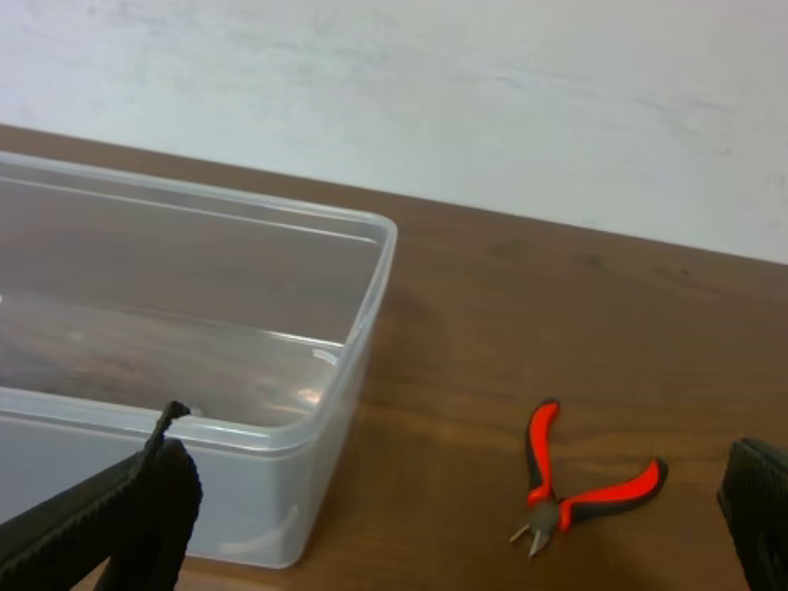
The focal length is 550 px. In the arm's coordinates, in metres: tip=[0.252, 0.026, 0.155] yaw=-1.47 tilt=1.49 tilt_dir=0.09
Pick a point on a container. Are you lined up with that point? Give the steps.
Container: at (126, 292)
Going straight down, the gripper lands: below the image
Error right in the image ~ -0.210 m
Error up in the image ~ 0.254 m
Image right, in the arm's axes = (cos(yaw), sin(yaw)) = (cos(-1.47), sin(-1.47)) = (0.101, -0.995)
Image up, in the arm's axes = (-sin(yaw), cos(yaw)) = (0.995, 0.101)
Move = error right * image right + error up * image up = -0.210 * (0.101, -0.995) + 0.254 * (0.995, 0.101) = (0.232, 0.235) m
Target = tip + move = (0.252, 0.026) + (0.232, 0.235) = (0.484, 0.261) m
Length of the move = sqrt(0.232**2 + 0.235**2) = 0.330 m
Lined up (within 0.02 m)? 0.330 >= 0.02, so no
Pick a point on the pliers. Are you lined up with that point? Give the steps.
Pliers: at (556, 513)
Going straight down, the gripper lands: below the image
Error right in the image ~ 0.072 m
Error up in the image ~ 0.128 m
Image right, in the arm's axes = (cos(yaw), sin(yaw)) = (cos(-1.47), sin(-1.47)) = (0.101, -0.995)
Image up, in the arm's axes = (-sin(yaw), cos(yaw)) = (0.995, 0.101)
Move = error right * image right + error up * image up = 0.072 * (0.101, -0.995) + 0.128 * (0.995, 0.101) = (0.135, -0.059) m
Target = tip + move = (0.252, 0.026) + (0.135, -0.059) = (0.387, -0.033) m
Length of the move = sqrt(0.135**2 + (-0.059)**2) = 0.147 m
Lined up (within 0.02 m)? 0.147 >= 0.02, so no
